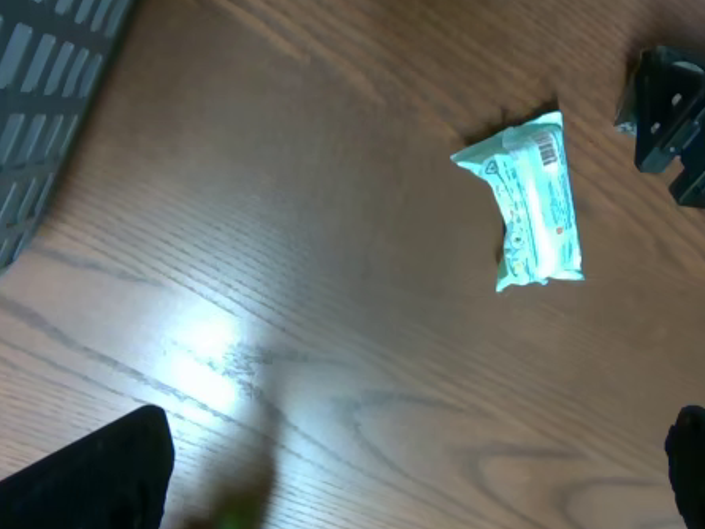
Prompt: How far in the gripper's pointing direction does the grey slotted basket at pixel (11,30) lie beyond the fingertips (mm)?
Response: 138 millimetres

Prompt: What vertical correction in the tool frame aligns the tool tip with the grey slotted basket (mm)?
Response: up: 64 millimetres

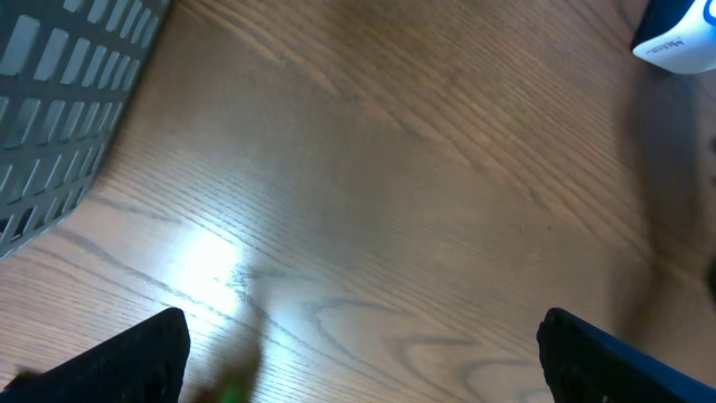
Prompt: How far in the gripper's pointing direction does the grey slotted basket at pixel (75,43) lie beyond the fingertips (mm)?
Response: 137 millimetres

Prompt: What vertical correction in the tool frame aligns the tool tip with the grey slotted basket (mm)?
Response: up: 64 millimetres

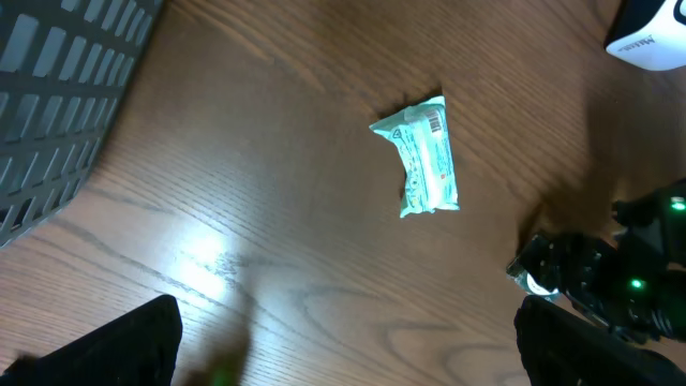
Prompt: How far in the gripper's pointing direction does the grey slotted basket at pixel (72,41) lie beyond the fingertips (mm)?
Response: 138 millimetres

Prompt: What vertical correction in the tool frame aligns the tool tip with the grey slotted basket (mm)?
Response: up: 64 millimetres

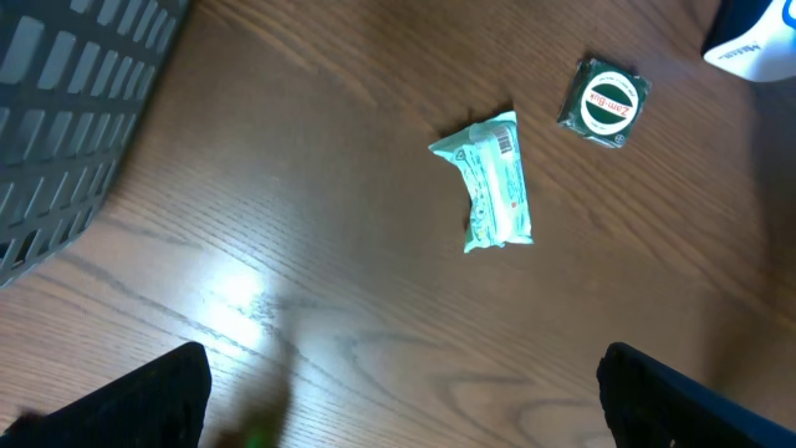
Prompt: How far in the gripper's pointing direction does the grey slotted basket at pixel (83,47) lie beyond the fingertips (mm)?
Response: 147 millimetres

Prompt: What vertical correction in the tool frame aligns the tool tip with the grey slotted basket (mm)?
Response: up: 64 millimetres

